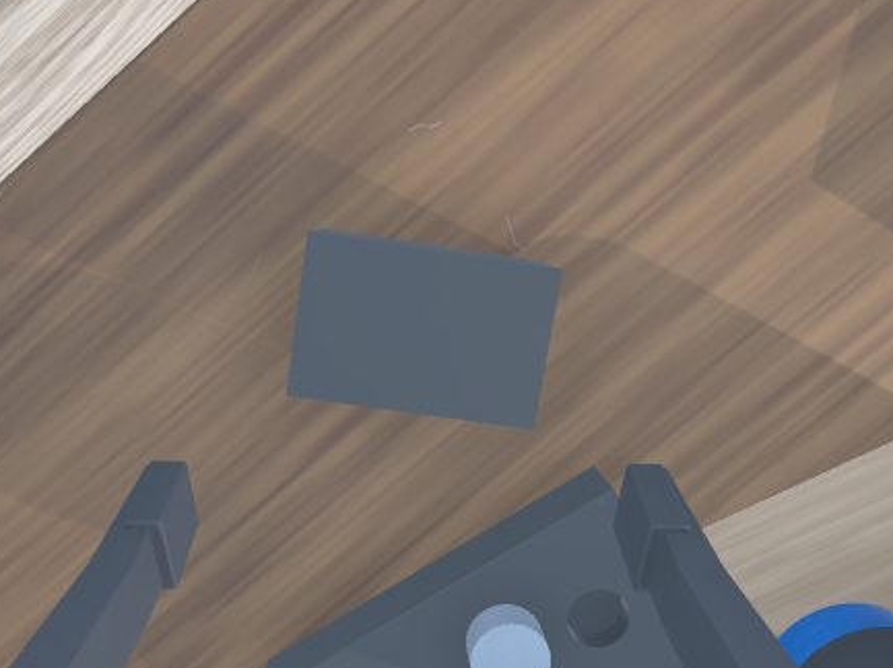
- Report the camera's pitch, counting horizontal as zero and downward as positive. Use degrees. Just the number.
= 79
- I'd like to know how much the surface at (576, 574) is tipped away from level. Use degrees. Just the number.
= 0
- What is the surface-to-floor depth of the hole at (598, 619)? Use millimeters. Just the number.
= 8
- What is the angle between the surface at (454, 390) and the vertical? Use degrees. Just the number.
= 90
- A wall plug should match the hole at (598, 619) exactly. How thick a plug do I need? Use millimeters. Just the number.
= 21
